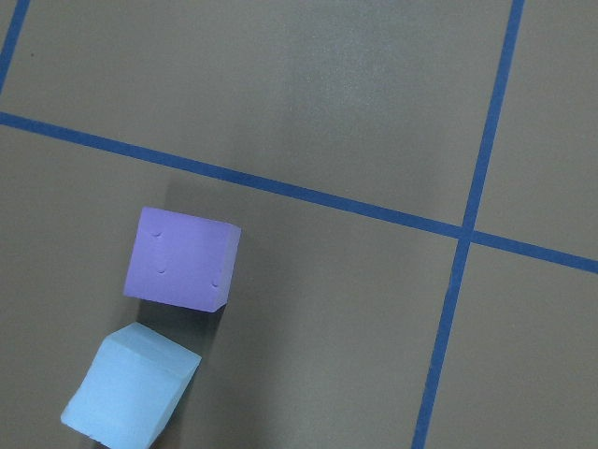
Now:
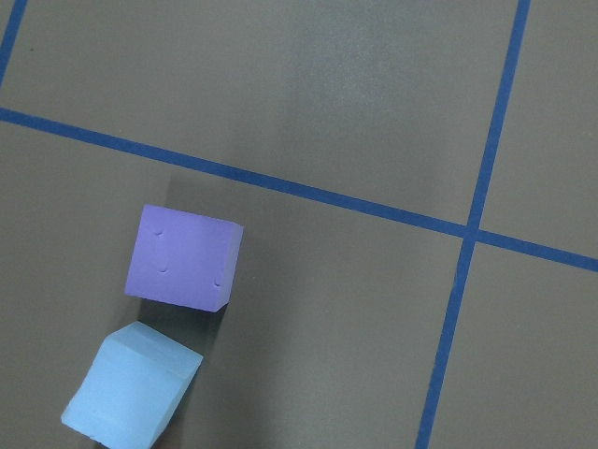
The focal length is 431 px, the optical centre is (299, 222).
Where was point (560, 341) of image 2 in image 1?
[554, 341]
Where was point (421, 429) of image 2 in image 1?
[418, 428]
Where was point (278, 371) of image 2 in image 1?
[276, 371]
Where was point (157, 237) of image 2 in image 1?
[156, 238]
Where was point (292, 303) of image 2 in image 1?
[290, 304]
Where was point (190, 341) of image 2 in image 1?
[188, 342]
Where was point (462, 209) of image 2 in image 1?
[456, 210]
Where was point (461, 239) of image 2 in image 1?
[456, 240]
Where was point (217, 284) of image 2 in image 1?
[215, 285]
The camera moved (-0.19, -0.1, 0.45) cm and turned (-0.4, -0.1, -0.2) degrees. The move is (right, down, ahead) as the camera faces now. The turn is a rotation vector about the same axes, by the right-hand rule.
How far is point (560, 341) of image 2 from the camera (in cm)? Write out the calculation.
Same point in image 1: (554, 341)
Lens distortion: small
Without the rotation = (554, 341) rotated by (0.4, 0.1, 0.2) degrees = (554, 339)
Parallax in x = 554 − 560 = -6 px, too small to triangulate
Depth by eye ≈ 34.6 cm
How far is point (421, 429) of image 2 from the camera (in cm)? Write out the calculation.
Same point in image 1: (418, 428)
Lens distortion: small
Without the rotation = (418, 428) rotated by (0.4, 0.1, 0.2) degrees = (418, 425)
Parallax in y = 425 − 429 = -4 px, too small to triangulate
Depth by eye ≈ 33.9 cm
